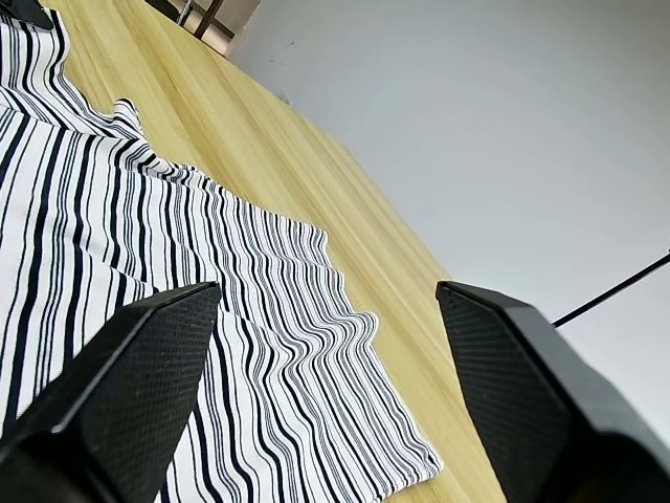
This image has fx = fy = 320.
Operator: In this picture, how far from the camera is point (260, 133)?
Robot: I'd estimate 52.5 centimetres.
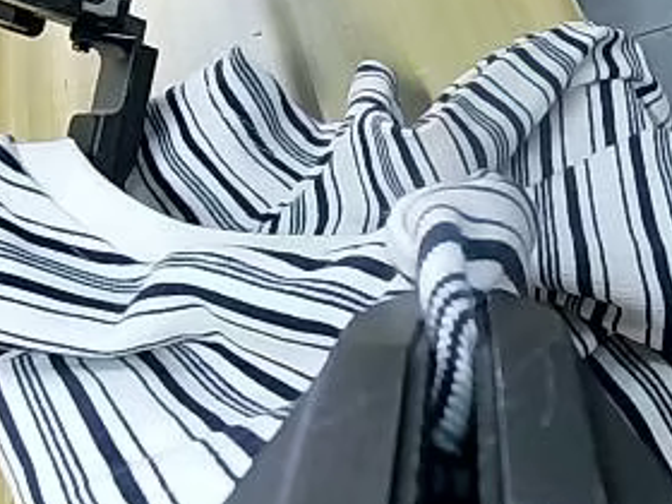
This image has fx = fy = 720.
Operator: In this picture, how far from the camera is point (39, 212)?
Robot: I'd estimate 21.7 centimetres.
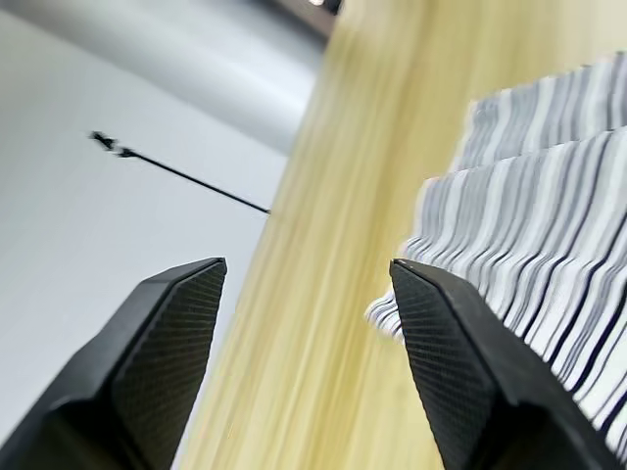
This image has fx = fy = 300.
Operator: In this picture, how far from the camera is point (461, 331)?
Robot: I'd estimate 6.0 centimetres.
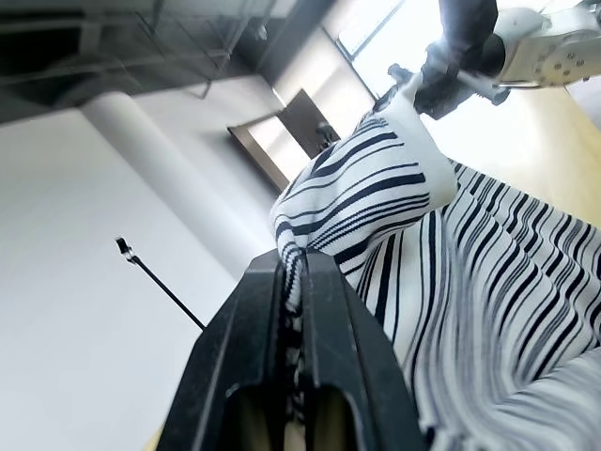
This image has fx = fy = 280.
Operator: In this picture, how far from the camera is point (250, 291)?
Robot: I'd estimate 6.8 centimetres.
